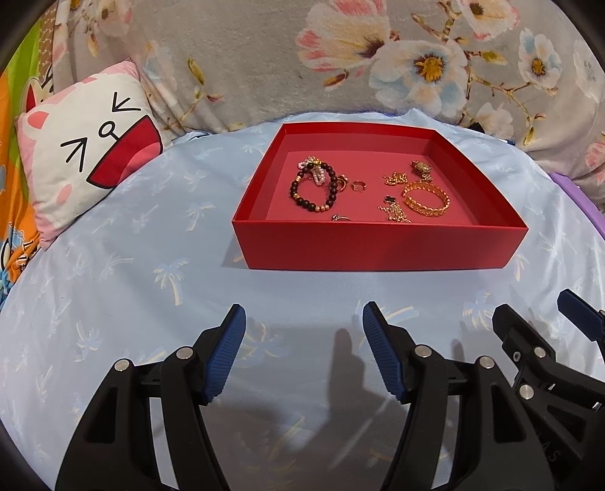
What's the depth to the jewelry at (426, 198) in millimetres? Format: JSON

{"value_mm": 239}

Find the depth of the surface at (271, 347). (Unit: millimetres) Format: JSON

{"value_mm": 134}

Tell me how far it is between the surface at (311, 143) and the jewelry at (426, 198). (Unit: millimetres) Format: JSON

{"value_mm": 191}

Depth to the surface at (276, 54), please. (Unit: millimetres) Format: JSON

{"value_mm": 331}

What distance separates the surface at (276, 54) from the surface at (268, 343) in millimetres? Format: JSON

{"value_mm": 470}

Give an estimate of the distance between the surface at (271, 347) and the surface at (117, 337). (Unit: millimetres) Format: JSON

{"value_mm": 131}

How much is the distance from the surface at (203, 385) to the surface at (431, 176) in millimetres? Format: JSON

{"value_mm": 331}

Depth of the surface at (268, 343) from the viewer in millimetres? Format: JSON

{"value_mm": 136}

